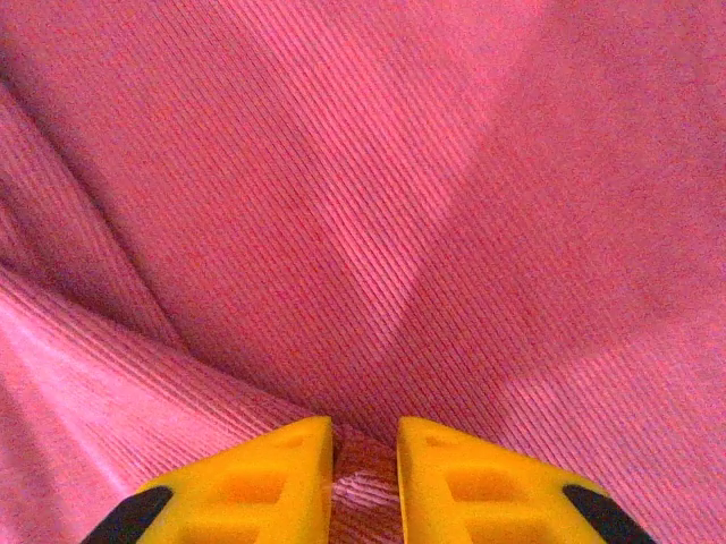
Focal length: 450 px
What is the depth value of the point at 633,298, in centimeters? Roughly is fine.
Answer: approx. 10 cm
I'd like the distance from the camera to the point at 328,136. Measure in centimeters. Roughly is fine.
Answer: approx. 10 cm
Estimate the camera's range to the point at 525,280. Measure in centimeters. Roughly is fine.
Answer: approx. 10 cm
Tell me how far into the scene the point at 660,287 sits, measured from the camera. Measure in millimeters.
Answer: approx. 97 mm
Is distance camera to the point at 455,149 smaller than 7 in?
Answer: yes
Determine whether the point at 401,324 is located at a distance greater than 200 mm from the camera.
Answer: no
